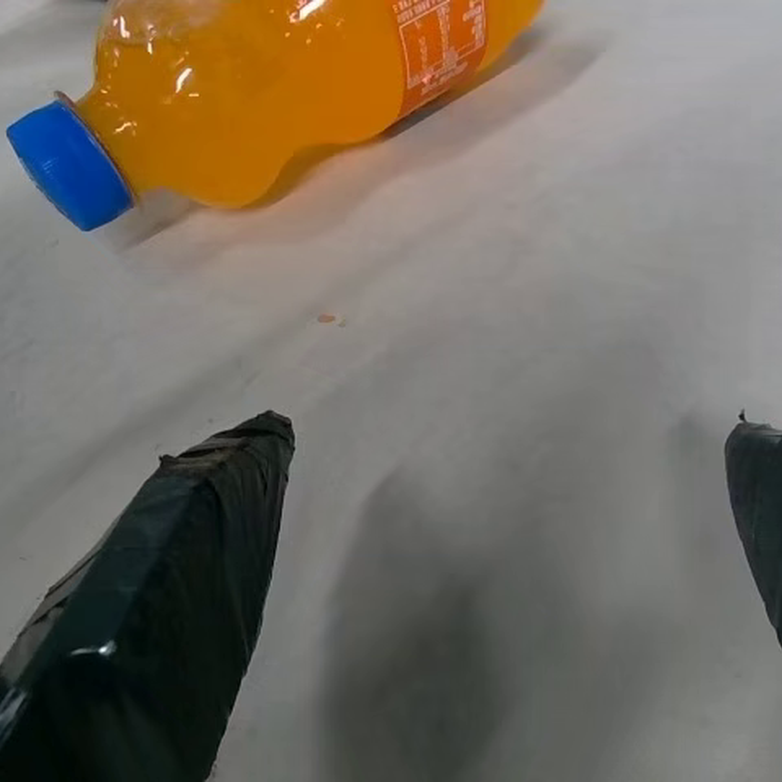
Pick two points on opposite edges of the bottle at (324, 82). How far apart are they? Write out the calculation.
Actual span ≈ 13.6 cm
Opposite edges: (9, 129), (499, 57)
Span in pixels = √((499 − 9)² + (129 − 57)²) = 495 px
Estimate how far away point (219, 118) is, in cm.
15.2
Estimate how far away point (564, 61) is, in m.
0.213
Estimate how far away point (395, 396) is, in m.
0.134
